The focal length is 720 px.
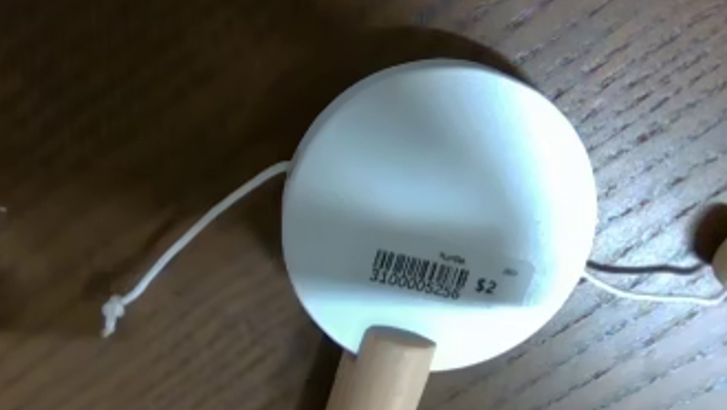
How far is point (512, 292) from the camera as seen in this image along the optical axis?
112mm

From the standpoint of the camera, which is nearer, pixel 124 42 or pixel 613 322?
pixel 124 42

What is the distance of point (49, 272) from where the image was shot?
0.389 ft

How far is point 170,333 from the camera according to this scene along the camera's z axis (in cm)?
12.4

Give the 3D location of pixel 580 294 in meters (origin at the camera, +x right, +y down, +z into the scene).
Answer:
(0.040, 0.016, 0.127)

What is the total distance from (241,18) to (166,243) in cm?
3.7

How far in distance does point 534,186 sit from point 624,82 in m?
0.02

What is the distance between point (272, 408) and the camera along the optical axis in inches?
5.15

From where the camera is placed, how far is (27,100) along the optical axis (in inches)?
4.28

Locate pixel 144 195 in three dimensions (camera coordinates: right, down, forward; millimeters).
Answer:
(-33, -1, 115)

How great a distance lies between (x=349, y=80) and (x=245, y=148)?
0.062 feet

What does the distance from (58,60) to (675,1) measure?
0.09m

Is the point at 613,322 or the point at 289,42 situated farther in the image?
the point at 613,322

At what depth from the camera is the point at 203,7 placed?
0.347ft

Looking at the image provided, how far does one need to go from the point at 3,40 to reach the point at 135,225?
3.1 centimetres

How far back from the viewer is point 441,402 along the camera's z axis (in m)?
0.13

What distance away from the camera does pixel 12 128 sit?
11.0 centimetres

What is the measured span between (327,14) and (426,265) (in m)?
0.04

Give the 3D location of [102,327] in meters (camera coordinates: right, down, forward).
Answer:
(-0.043, 0.021, 0.122)

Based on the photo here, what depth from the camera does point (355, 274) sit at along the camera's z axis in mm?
109

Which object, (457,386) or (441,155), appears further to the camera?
(457,386)
